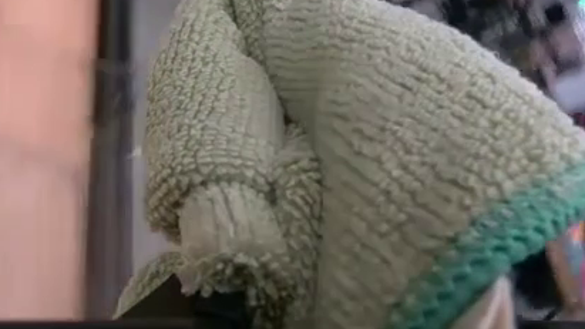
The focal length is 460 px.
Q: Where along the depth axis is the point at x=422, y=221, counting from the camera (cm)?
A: About 6.4 centimetres.
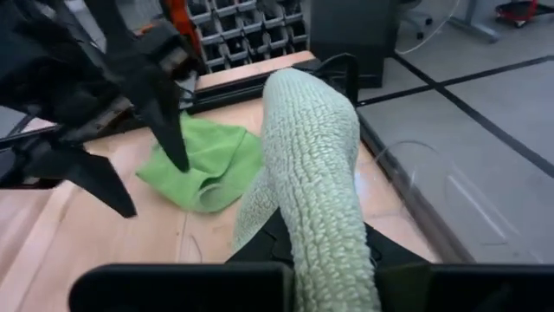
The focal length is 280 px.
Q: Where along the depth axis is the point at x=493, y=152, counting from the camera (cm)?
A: About 148.4 centimetres.
